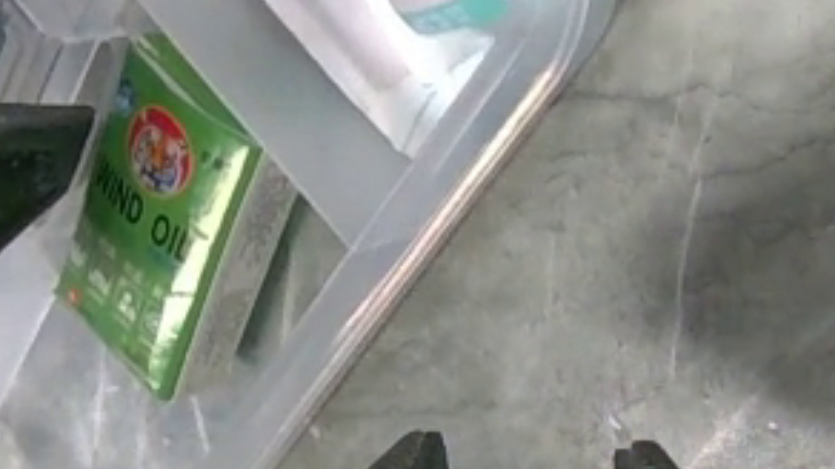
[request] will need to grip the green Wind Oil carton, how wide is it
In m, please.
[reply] 0.034 m
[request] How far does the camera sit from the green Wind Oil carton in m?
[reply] 0.187 m
